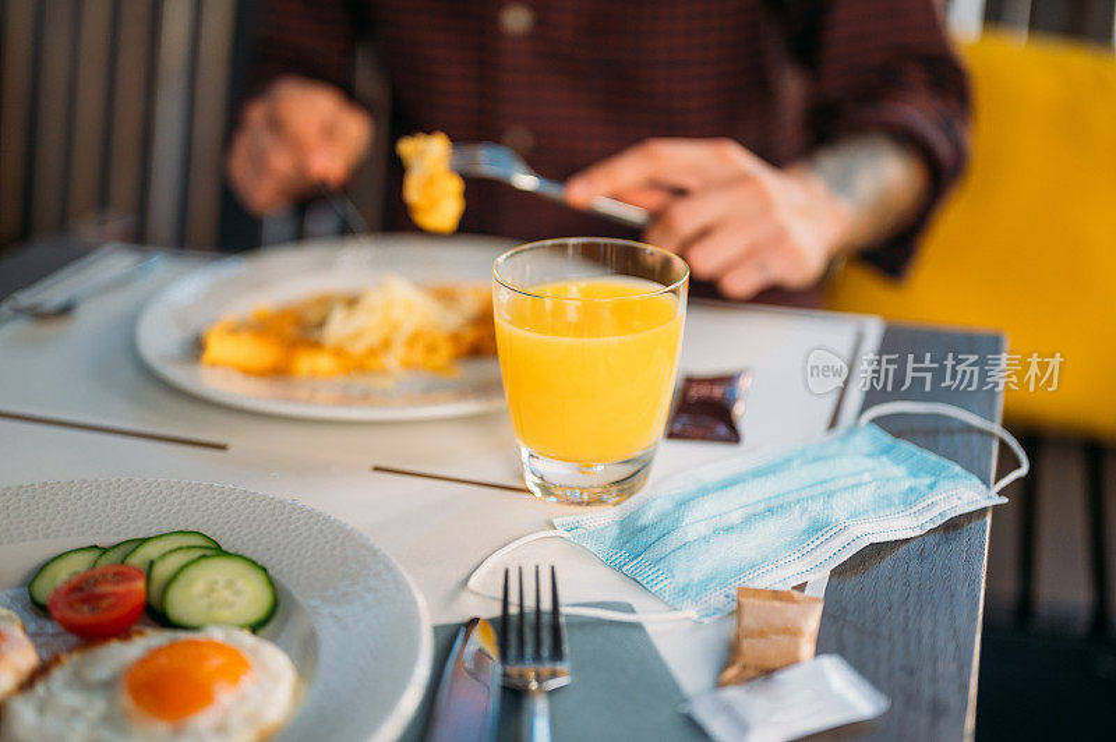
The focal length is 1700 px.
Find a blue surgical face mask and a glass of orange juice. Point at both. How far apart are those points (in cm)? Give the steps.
Blue surgical face mask: at (780, 515), depth ~ 72.7 cm
Glass of orange juice: at (587, 360), depth ~ 72.7 cm
Difference across the image ~ 10.6 cm
Depth difference = 72.7 - 72.7 = 0.0 cm
Total distance = sqrt(difference across the image**2 + depth difference**2) = sqrt(10.6**2 + 0.0**2) = 10.6 cm
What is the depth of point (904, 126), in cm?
107.7
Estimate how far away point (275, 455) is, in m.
0.792
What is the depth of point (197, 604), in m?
0.627
